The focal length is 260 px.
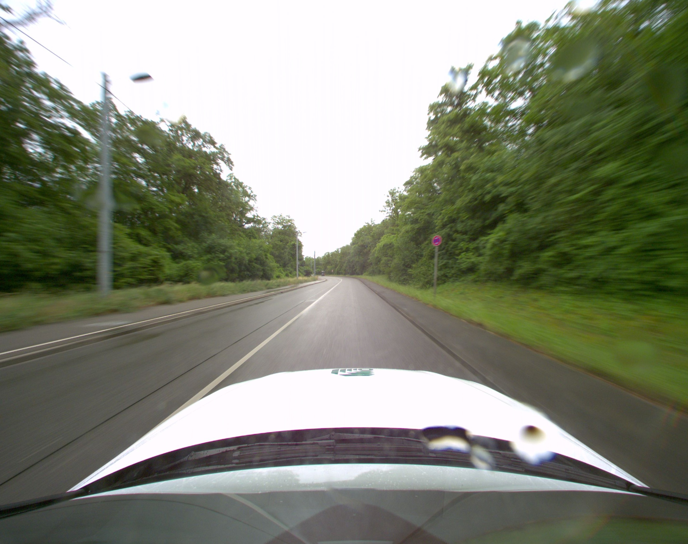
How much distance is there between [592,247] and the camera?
7.21 metres

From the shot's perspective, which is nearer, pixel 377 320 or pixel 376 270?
pixel 377 320

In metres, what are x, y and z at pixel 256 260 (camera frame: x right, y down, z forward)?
(-11.06, -1.21, 30.69)

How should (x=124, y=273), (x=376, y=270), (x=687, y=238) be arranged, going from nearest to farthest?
(x=687, y=238) < (x=124, y=273) < (x=376, y=270)

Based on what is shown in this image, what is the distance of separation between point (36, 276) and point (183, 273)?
28.9 ft

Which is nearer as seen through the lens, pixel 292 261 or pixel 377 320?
pixel 377 320

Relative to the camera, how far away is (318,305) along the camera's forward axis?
483 inches

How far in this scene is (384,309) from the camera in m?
10.5

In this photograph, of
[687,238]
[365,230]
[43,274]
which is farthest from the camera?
[365,230]

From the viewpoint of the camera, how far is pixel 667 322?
198 inches

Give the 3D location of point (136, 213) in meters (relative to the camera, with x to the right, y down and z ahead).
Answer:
(-16.05, -4.24, 19.48)

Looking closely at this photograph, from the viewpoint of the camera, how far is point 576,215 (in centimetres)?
844

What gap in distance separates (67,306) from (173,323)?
10.2 feet

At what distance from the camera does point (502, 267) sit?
11898 mm

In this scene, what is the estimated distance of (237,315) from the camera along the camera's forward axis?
9477mm

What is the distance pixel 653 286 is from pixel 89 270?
71.5 feet

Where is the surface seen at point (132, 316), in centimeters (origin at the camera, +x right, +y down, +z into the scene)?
(-719, 152, 854)

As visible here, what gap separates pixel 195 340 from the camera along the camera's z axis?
6.07 meters

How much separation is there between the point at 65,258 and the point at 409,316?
1469 cm

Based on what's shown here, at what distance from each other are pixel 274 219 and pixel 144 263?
58.0 metres

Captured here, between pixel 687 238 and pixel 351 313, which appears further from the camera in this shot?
pixel 351 313

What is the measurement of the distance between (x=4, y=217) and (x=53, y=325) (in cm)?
713

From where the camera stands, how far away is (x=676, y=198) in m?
5.65
